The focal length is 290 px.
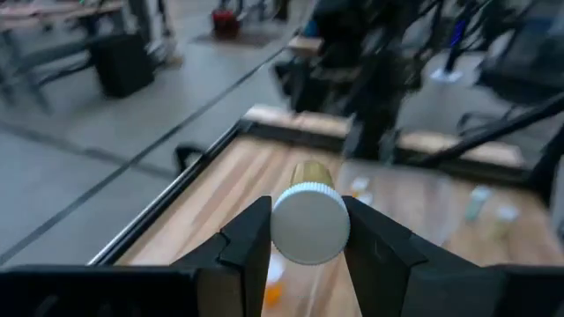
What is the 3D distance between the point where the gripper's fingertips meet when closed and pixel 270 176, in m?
0.568

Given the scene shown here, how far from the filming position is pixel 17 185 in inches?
77.65

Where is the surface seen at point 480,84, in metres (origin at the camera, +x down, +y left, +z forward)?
(-0.572, -1.485, 2.131)

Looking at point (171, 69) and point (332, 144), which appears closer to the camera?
point (332, 144)

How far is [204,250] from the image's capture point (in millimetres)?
65

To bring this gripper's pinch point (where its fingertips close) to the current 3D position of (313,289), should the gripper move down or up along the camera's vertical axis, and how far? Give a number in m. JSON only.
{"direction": "down", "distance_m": 0.183}

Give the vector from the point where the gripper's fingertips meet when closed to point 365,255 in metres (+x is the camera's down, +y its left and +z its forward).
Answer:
(0.008, -0.013, -0.027)

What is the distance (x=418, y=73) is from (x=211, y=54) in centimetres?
463.9

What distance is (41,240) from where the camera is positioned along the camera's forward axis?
158.0cm

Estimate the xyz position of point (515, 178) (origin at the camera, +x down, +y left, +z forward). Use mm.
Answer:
(39, -512, 624)

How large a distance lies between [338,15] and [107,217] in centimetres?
187.6

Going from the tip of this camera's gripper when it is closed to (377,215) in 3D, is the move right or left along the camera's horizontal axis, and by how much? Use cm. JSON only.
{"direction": "right", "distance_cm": 1.8}

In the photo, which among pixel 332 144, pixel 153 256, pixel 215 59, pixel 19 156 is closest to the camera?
pixel 153 256

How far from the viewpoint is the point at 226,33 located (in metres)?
5.370

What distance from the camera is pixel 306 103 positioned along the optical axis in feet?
1.211

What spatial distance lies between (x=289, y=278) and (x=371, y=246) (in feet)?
1.384

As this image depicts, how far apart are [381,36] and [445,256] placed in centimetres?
31.6

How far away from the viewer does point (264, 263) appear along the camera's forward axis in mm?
85

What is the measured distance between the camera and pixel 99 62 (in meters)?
2.937

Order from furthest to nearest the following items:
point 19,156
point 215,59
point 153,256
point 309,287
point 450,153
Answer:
1. point 215,59
2. point 19,156
3. point 450,153
4. point 153,256
5. point 309,287

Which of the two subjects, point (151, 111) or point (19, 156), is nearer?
point (19, 156)

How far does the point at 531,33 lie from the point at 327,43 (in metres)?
2.622

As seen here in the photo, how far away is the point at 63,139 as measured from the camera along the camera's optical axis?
8.093ft

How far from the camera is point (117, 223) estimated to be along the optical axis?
1.690 m

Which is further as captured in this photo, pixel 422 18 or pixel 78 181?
pixel 78 181

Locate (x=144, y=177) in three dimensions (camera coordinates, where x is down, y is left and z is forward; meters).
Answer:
(0.120, 1.004, 2.043)

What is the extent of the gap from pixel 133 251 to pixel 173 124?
7.734 ft
